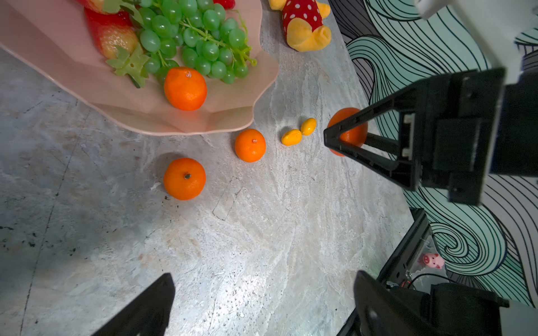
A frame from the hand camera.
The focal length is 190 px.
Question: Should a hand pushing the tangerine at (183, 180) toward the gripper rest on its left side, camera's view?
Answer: yes

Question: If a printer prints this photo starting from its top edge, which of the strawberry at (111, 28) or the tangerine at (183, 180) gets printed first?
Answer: the strawberry

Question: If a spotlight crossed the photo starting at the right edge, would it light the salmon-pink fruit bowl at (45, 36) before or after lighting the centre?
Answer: after

